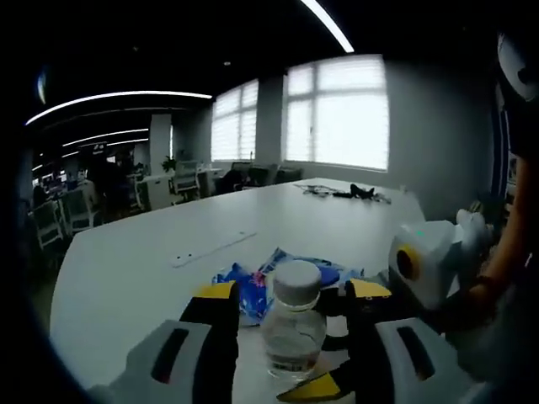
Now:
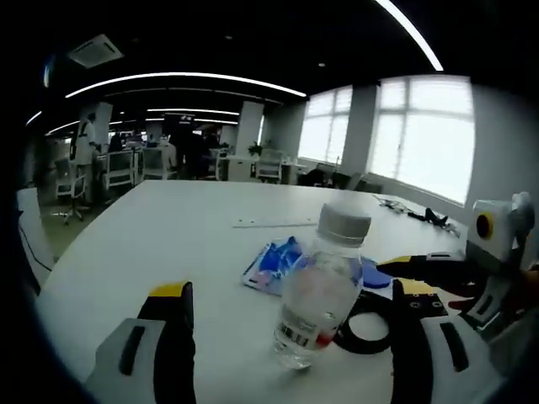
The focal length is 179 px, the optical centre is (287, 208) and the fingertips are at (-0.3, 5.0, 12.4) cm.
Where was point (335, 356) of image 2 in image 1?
[322, 358]
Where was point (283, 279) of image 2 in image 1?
[246, 313]
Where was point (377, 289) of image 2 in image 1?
[331, 285]
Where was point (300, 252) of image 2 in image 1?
[247, 274]
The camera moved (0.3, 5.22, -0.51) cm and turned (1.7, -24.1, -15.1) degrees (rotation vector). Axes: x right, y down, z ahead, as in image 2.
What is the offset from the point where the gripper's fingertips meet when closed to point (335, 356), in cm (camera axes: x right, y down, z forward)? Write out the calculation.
In image 1: (322, 358)
Lens distortion: too large to triangulate
Depth by eye ~ 15.2 cm
Right of the camera ~ 5.7 cm
Down from the camera ~ 17.7 cm
Offset = (right, down, depth) - fingertips = (5.7, 17.7, 15.2) - (-0.3, 5.0, 12.4) = (6.0, 12.7, 2.8) cm
Between the fingers? no
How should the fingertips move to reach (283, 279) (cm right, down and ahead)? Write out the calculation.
In image 1: (246, 313)
Lens distortion: too large to triangulate
Depth by eye ~ 24.3 cm
Right of the camera ~ -0.6 cm
Down from the camera ~ 10.3 cm
Offset = (right, down, depth) - fingertips = (-0.6, 10.3, 24.3) - (-0.3, 5.0, 12.4) = (-0.3, 5.3, 11.9) cm
Between the fingers? no
